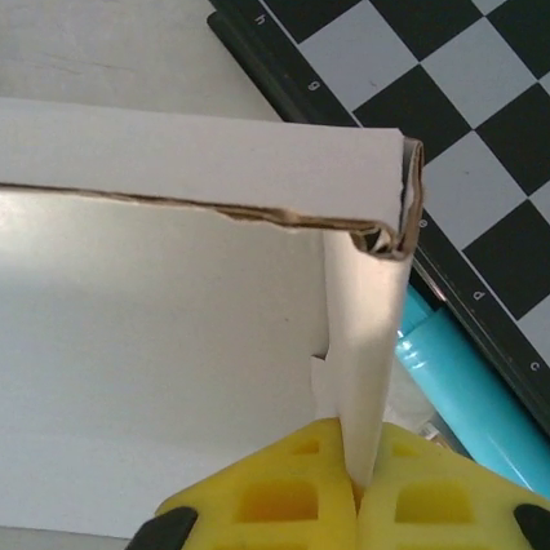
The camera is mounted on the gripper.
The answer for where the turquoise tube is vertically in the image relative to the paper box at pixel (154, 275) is down.
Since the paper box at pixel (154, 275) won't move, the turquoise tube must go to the left in the image to meet it.
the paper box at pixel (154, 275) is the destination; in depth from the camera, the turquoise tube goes closer
